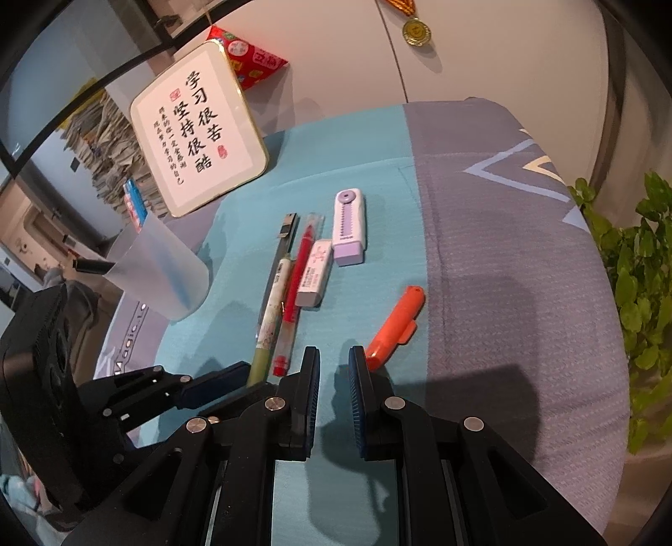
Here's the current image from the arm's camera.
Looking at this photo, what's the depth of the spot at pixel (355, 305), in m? The depth is 0.174 m.
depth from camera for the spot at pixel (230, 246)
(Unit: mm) I'd say 261 mm.
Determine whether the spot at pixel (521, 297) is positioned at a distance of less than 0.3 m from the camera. Yes
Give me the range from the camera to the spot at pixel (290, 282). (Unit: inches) Estimated at 7.7 in.
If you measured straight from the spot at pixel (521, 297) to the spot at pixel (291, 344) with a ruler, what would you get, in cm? approx 15.7 cm
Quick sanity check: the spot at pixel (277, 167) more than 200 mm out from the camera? Yes
